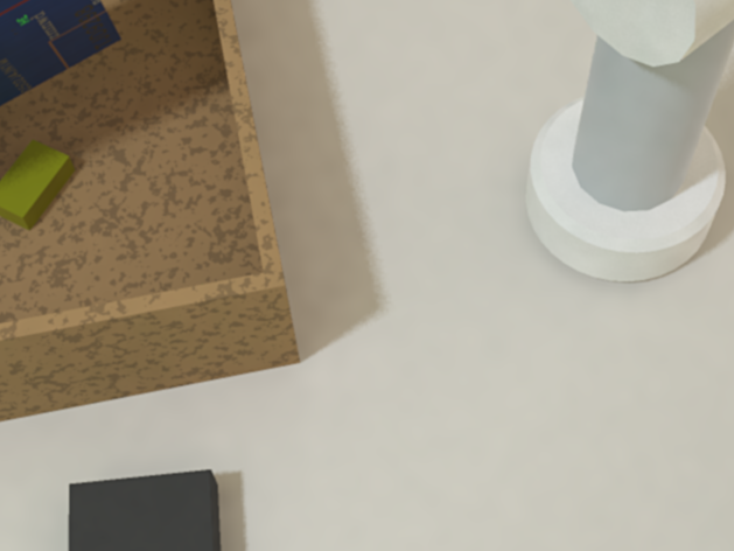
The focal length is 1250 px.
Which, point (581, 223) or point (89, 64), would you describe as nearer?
point (581, 223)

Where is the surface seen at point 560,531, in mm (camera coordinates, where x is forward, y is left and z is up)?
(513, -79, -105)

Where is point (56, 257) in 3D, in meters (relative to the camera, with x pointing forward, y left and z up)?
(0.577, 0.144, 0.008)

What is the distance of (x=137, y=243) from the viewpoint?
1.901ft

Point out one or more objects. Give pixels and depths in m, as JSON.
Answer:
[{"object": "block", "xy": [30, 185], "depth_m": 0.582}]

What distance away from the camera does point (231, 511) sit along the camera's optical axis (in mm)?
521

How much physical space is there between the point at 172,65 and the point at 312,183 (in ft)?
0.33

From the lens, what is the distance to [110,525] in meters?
0.50

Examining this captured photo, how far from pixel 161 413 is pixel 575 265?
195mm

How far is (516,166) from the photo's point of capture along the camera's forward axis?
0.60m

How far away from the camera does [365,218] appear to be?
58.5cm

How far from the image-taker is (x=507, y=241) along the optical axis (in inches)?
22.71

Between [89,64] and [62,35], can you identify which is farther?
[89,64]

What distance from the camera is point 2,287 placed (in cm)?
57.1

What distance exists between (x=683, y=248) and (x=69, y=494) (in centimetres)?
28.0

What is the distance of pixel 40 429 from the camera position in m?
0.54

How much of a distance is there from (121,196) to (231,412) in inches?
4.86
